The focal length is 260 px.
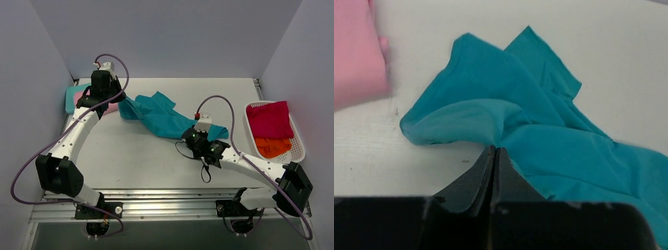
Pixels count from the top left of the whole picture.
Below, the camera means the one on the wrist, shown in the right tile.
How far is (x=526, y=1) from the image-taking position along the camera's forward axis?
46.1 centimetres

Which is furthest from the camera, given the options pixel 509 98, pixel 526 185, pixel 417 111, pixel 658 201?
pixel 658 201

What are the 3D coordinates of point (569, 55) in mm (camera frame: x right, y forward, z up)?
(129, 477, 130)

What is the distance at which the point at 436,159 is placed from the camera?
1.267ft

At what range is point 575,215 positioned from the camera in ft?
0.103

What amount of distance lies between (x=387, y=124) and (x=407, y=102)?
0.136 ft

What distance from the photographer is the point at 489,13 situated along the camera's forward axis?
0.437 meters

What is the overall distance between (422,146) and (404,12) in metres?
0.210

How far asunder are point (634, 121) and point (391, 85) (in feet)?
1.487

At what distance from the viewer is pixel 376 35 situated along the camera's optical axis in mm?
327

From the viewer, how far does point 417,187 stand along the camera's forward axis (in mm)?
374

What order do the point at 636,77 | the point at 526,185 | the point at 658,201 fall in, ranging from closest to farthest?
the point at 526,185, the point at 658,201, the point at 636,77

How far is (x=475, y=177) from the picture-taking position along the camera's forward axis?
9.6cm

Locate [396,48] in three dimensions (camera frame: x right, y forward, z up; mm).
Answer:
(-156, 385, 115)

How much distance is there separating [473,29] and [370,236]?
43.1 cm

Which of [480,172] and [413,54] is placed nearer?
[480,172]

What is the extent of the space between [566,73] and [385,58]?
299mm

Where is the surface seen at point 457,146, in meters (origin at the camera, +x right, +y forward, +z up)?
(-0.066, 0.397, -0.034)

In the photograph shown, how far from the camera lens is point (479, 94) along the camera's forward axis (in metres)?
0.413

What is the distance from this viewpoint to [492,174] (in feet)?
0.341

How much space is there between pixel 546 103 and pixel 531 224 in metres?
0.420

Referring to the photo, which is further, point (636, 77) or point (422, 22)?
point (636, 77)

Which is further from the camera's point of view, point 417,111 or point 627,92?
point 627,92
